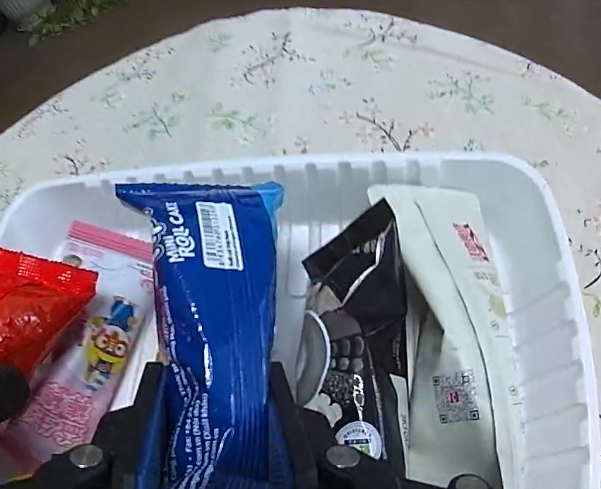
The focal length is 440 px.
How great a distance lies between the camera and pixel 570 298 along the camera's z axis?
5.68 inches

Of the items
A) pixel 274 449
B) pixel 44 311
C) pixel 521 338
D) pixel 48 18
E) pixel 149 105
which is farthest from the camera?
pixel 48 18

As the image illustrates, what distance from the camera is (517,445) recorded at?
0.108 meters

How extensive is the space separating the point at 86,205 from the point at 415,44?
24.2 cm

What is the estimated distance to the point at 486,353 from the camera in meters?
0.128

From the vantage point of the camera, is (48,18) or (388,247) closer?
(388,247)

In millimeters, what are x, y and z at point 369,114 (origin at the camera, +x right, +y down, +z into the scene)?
(42, -76, 248)

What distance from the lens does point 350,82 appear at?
0.869 ft

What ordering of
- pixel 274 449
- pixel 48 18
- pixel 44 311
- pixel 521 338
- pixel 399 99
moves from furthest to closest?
pixel 48 18 → pixel 399 99 → pixel 521 338 → pixel 44 311 → pixel 274 449

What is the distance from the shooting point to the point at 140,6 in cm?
148.2

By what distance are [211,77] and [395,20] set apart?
14.8cm

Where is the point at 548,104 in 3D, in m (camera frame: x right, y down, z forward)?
(0.165, -0.090, 0.239)

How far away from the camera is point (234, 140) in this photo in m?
0.247

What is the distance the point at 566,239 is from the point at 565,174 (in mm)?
73

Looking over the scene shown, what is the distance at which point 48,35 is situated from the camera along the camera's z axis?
1.541 m

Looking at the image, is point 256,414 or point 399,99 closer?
point 256,414

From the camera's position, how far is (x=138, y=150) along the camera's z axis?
0.846 ft

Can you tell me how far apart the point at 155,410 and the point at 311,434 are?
35mm

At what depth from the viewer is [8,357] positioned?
0.128 meters

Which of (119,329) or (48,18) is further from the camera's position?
(48,18)

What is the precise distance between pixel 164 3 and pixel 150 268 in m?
1.642

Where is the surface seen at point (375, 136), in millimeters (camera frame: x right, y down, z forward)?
(44, -61, 238)

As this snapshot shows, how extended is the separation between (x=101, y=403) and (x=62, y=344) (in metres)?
0.030
